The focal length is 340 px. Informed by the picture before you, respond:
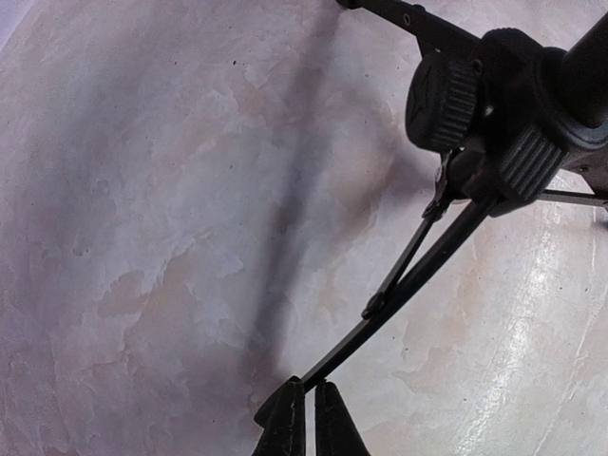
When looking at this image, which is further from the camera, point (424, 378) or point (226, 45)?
point (226, 45)

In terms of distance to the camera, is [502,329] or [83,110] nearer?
[502,329]

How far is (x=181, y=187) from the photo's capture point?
128 millimetres

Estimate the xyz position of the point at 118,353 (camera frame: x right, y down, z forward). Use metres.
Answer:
(-0.078, 0.053, 0.119)

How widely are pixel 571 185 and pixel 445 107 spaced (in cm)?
11.6

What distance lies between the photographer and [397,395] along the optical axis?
0.11 meters

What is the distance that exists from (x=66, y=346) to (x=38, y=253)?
0.05 metres

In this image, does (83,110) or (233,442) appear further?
(83,110)

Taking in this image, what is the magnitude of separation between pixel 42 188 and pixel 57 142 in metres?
0.02

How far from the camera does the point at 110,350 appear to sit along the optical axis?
0.12 m

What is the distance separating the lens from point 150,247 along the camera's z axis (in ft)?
0.41

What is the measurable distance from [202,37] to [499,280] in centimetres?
17.0

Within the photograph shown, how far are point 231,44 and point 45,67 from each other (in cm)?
12.3

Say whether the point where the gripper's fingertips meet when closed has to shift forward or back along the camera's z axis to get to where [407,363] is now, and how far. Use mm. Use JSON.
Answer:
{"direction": "forward", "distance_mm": 21}

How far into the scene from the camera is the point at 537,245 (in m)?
0.12

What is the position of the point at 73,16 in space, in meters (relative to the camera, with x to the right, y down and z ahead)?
(-0.147, -0.135, 0.147)

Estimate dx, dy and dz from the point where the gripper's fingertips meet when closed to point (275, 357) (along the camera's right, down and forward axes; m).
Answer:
(-0.012, -0.003, 0.023)

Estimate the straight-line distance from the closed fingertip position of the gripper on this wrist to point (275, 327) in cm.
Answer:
3.1

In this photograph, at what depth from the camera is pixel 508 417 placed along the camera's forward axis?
0.11m

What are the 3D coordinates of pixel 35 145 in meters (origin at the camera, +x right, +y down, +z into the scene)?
(-0.144, -0.044, 0.135)

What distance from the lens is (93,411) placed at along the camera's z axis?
0.12 metres

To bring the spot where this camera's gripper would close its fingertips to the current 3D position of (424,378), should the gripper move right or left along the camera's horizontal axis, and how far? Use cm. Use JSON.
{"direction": "right", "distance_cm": 4.4}

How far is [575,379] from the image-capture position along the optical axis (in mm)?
109

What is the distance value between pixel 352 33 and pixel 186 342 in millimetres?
150

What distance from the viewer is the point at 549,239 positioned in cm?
11.9
